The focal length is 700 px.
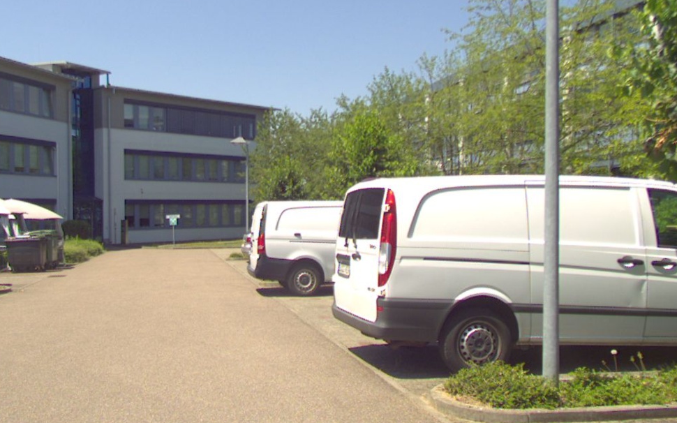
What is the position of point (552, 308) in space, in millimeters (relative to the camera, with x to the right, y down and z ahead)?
(1933, 872, 6826)

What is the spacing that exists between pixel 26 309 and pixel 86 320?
207 cm

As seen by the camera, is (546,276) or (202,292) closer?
(546,276)

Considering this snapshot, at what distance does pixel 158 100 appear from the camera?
150ft

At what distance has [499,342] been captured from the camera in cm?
681

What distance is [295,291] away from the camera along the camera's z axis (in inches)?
541

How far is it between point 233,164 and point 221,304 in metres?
39.5

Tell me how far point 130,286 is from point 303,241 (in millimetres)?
5600

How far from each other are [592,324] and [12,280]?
17750 millimetres

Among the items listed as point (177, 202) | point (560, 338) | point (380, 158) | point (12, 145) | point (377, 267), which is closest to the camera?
point (560, 338)

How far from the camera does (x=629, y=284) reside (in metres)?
7.04

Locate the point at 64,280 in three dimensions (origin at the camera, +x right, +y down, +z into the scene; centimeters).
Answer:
(-783, 193, 1902)

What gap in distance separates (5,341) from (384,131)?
10.4 metres

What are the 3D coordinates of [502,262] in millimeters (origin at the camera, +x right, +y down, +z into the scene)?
(1480, 463, 6762)

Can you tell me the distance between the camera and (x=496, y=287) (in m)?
6.70

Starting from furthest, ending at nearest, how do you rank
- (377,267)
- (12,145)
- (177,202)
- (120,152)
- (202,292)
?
1. (177,202)
2. (120,152)
3. (12,145)
4. (202,292)
5. (377,267)

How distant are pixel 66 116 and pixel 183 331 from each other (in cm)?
3360

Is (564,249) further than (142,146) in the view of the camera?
No

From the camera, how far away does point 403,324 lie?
6486 millimetres

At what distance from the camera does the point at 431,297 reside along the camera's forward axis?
21.5ft

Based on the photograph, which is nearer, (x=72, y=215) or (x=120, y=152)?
(x=72, y=215)

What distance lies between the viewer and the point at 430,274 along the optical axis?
654cm

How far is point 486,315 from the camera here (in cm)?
666
